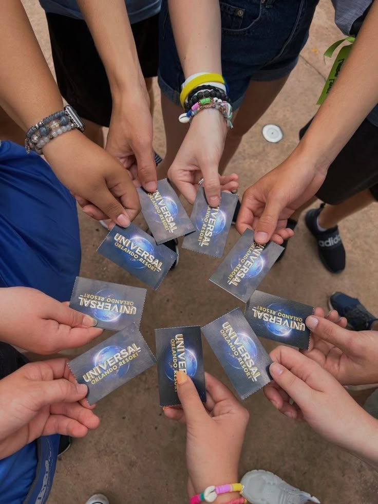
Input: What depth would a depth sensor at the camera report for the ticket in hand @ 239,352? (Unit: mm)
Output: 520
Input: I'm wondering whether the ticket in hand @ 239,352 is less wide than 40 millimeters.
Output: No
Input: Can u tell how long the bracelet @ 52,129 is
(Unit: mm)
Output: 66
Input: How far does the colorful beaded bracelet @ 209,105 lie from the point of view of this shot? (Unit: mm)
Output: 536
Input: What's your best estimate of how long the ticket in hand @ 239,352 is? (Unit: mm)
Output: 97
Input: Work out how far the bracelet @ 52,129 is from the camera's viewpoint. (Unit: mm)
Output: 469
